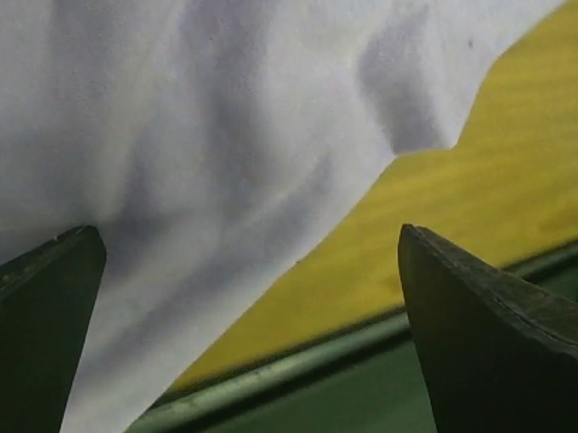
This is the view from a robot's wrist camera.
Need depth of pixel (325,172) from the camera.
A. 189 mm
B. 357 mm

A

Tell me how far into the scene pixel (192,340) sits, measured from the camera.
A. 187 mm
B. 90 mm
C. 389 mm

A

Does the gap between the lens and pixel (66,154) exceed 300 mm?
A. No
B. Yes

A

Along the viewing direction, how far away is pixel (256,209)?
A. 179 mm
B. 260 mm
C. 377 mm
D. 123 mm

A

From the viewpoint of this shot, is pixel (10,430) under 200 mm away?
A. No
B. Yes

B

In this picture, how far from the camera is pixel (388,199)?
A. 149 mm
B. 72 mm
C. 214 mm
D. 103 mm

C

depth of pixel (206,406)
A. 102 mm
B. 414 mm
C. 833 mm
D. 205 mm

D

